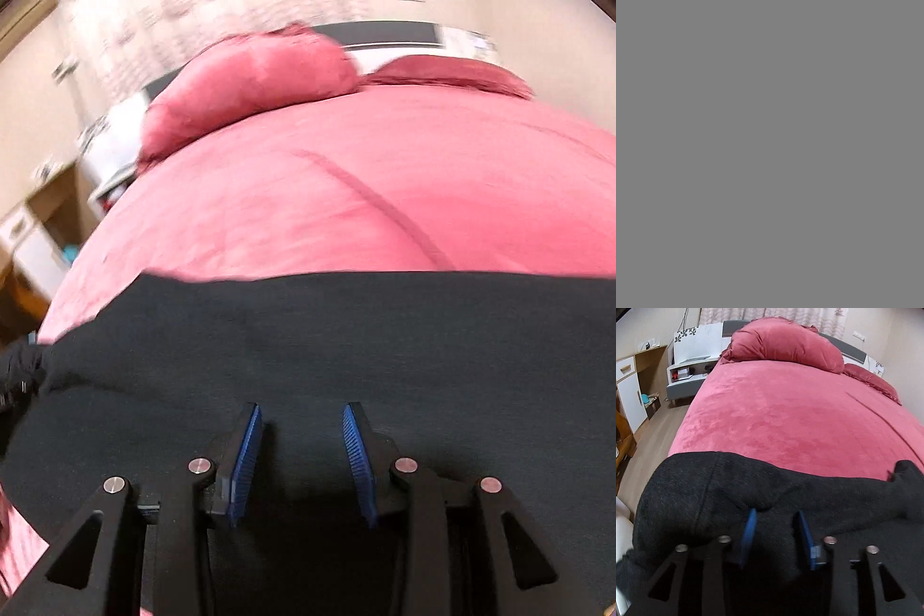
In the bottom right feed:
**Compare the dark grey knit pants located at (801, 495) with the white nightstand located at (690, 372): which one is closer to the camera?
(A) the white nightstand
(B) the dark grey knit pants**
B

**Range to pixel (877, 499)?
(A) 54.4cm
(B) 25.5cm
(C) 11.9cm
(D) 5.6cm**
C

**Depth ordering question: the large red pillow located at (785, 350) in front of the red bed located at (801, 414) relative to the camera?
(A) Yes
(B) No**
B

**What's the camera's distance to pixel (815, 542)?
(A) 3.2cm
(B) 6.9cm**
B

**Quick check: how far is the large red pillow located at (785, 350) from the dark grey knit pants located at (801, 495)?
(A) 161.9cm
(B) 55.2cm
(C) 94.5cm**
C

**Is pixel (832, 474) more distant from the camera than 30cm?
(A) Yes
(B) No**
B

